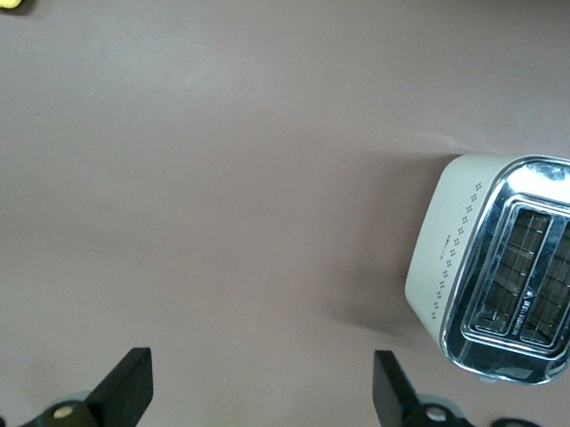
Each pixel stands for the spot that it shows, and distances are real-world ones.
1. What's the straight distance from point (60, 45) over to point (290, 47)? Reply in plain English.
About 33.4 centimeters, straight-line.
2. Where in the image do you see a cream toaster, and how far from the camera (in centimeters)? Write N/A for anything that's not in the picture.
(508, 268), 42.2 centimeters
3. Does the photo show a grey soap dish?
No.
